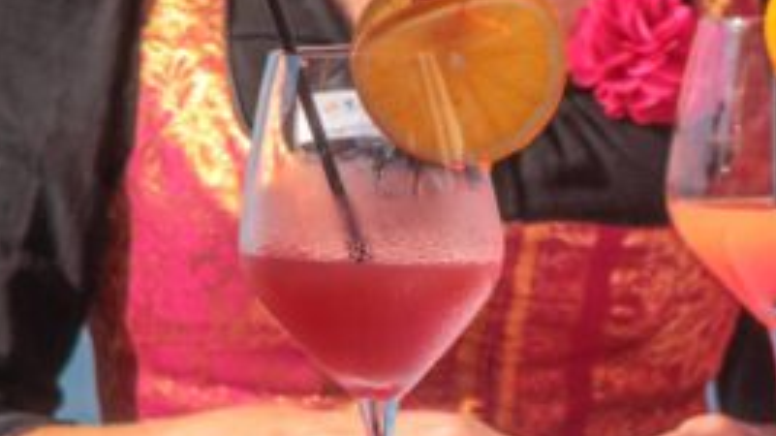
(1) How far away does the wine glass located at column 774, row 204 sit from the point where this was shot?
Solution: 166.5 centimetres.
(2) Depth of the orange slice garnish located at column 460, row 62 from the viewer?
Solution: 151.0 centimetres.
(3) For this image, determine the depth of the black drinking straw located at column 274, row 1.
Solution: 154.9 centimetres.
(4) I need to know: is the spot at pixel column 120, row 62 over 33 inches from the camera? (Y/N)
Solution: Y.
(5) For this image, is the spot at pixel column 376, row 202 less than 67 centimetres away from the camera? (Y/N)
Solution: N.
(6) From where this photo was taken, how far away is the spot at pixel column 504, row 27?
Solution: 152.4 centimetres.
